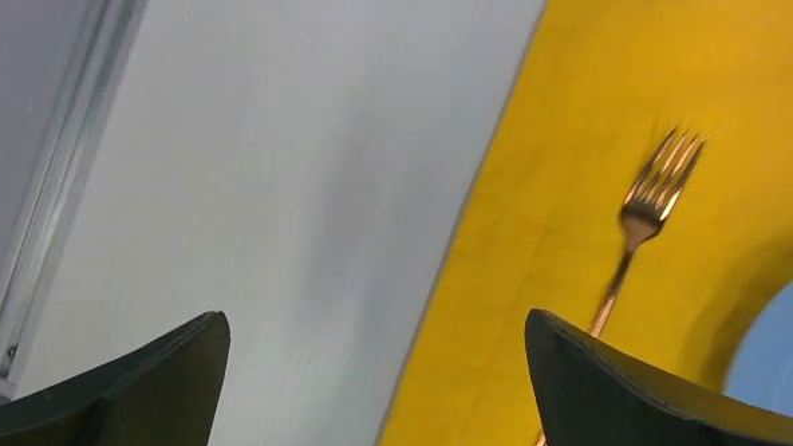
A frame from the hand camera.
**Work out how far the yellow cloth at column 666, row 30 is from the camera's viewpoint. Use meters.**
The yellow cloth sits about 0.28 m away.

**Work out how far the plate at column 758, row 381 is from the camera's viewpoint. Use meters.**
The plate sits about 0.26 m away.

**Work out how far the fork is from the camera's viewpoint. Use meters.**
The fork sits about 0.28 m away.

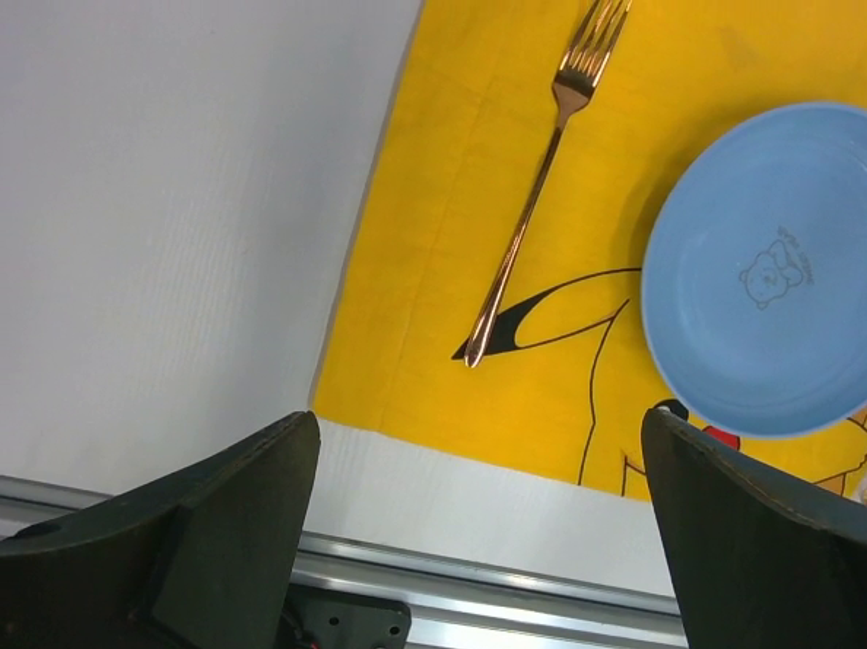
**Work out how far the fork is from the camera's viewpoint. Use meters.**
The fork sits about 0.31 m away.

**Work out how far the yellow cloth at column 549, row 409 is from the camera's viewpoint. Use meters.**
The yellow cloth sits about 0.36 m away.

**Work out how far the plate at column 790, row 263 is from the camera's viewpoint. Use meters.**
The plate sits about 0.36 m away.

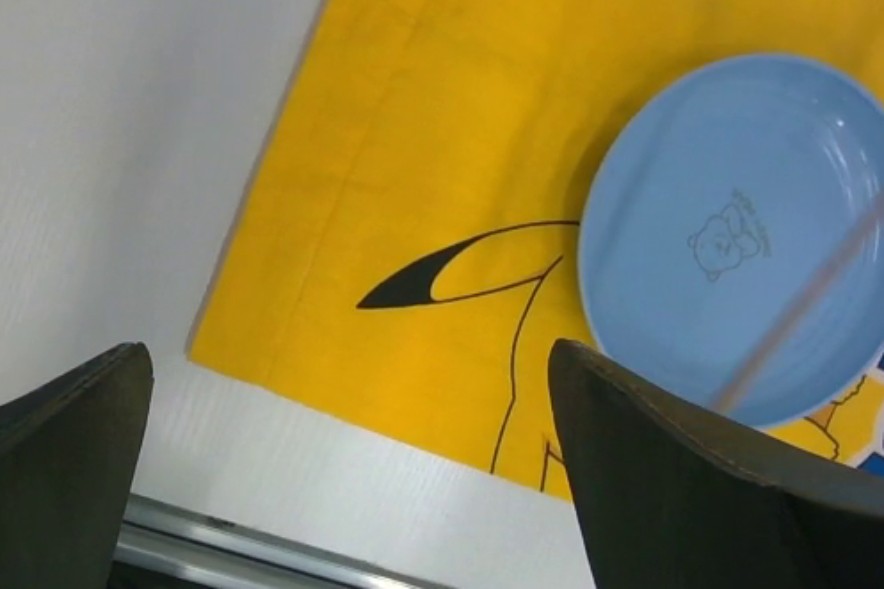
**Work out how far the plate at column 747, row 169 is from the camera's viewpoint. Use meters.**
The plate sits about 0.38 m away.

